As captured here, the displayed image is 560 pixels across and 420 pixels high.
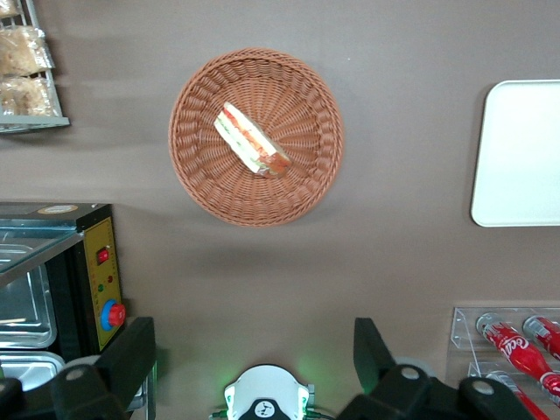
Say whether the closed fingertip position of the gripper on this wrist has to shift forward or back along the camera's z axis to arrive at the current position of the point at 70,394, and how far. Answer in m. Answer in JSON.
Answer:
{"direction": "back", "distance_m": 0.068}

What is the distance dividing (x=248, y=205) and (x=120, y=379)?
51.7cm

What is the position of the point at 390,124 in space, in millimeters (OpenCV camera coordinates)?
(196, -163, 613)

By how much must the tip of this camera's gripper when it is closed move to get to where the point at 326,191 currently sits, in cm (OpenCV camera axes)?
(8.9, -9.3, 42.3)

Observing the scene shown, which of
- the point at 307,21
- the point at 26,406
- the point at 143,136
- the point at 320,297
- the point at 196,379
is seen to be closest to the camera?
the point at 26,406

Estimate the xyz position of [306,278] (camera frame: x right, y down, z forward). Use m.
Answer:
(0.050, 0.131, 0.694)

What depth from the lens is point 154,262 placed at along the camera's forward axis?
0.69m

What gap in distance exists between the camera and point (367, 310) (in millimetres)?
712

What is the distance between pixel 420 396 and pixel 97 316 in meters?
0.64

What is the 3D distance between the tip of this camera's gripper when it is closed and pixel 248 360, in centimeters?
64.6

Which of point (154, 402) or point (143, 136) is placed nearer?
point (143, 136)

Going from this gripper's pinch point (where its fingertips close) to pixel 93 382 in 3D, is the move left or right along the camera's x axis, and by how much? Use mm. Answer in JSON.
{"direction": "left", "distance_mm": 45}

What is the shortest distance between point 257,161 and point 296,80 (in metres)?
0.17

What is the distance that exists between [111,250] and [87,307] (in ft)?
0.38

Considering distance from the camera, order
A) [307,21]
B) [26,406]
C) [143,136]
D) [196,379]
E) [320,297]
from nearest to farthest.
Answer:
[26,406]
[307,21]
[143,136]
[320,297]
[196,379]

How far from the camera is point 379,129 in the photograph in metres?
0.61

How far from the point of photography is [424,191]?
64.5 centimetres

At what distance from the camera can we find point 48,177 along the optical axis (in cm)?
64.1

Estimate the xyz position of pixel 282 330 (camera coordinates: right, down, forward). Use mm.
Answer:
(-1, 248, 726)

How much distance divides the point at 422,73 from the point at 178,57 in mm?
425

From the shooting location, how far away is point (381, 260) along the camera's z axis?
0.68 metres

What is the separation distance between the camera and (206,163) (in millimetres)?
620

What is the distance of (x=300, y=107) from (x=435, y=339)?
0.56 metres

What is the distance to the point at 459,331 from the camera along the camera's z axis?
72.2 centimetres

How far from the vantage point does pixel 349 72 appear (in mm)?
589

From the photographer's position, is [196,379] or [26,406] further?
[196,379]

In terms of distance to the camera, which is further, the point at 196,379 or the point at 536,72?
the point at 196,379
